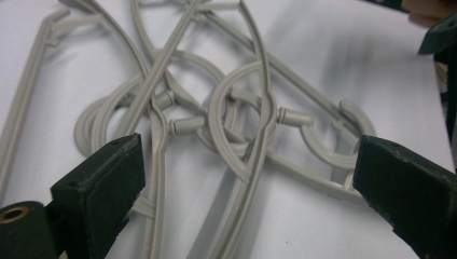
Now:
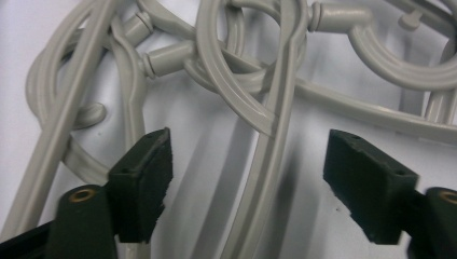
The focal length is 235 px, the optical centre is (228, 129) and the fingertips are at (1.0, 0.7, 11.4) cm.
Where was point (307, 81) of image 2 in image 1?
[274, 153]
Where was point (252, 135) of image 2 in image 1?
[234, 184]
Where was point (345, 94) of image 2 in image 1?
[297, 165]
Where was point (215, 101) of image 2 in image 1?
[211, 159]
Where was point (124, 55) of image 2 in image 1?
[156, 118]
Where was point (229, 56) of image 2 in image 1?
[225, 129]
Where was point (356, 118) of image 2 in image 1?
[302, 182]
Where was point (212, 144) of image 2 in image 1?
[206, 187]
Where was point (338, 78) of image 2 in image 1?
[294, 154]
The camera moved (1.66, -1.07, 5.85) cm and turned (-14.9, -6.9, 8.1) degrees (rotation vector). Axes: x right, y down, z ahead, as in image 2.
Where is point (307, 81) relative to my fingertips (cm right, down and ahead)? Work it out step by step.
Same point in image 1: (274, 153)
Lens distortion: small
With the camera's turn undone = (274, 153) rotated by (14.9, 6.9, -8.1) degrees = (304, 82)
Shift in x = 304 - 307 = -3 px, too small to triangulate
Estimated depth ~ 12.3 cm
Right of the camera = (x - centre x) * depth / focal length = (307 - 228) * 12.3 / 235 = 4.1 cm
Down from the camera = (y - centre y) * depth / focal length = (81 - 129) * 12.3 / 235 = -2.5 cm
From the fingertips = (right, down, depth) - fingertips = (4.1, -2.5, 12.3) - (1.0, 0.7, 11.4) = (3.1, -3.2, 0.9) cm
Is that point where the fingertips would close? no
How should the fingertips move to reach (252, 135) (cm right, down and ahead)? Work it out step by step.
Same point in image 1: (234, 184)
Lens distortion: small
With the camera's turn undone = (234, 184) rotated by (14.9, 6.9, -8.1) degrees = (265, 119)
Shift in y = 119 - 135 = -16 px
Pixels from centre = 119 - 129 = -10 px
Depth = (focal length * move down - pixels from centre * move ahead) / shift = (235 * (-1.07) - (-10) * 5.85) / (-16) = (-251.45 - (-58.5)) / (-16) = -192.95 / (-16) = 12.1 cm
Right of the camera = (x - centre x) * depth / focal length = (252 - 228) * 12.1 / 235 = 1.2 cm
Down from the camera = (y - centre y) * depth / focal length = (135 - 129) * 12.1 / 235 = 0.3 cm
From the fingertips = (right, down, depth) - fingertips = (1.2, 0.3, 12.1) - (1.0, 0.7, 11.4) = (0.2, -0.4, 0.7) cm
Is that point where the fingertips would close? maybe
